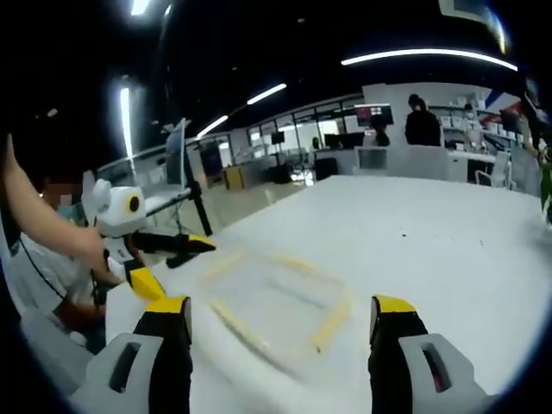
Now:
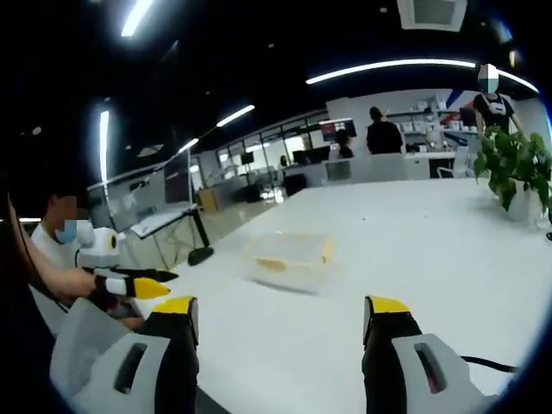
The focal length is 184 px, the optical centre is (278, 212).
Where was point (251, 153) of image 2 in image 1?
[282, 134]
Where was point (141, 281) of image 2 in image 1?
moved
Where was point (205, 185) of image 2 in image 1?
[234, 163]
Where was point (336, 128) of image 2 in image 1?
[372, 113]
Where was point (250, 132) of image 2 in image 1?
[282, 112]
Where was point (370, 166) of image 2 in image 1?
[407, 157]
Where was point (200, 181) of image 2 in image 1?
[229, 158]
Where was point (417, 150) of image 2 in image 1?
[455, 148]
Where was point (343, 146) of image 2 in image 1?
[380, 132]
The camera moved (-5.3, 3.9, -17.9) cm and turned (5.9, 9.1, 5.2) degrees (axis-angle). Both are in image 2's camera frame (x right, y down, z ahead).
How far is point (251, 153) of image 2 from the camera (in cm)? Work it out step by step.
Match in image 1: (282, 134)
Lens distortion: too large to triangulate
Depth ≈ 482.6 cm
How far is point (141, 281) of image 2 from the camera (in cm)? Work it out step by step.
Match in image 1: it moved, so can't triangulate
Depth ≈ 16.8 cm
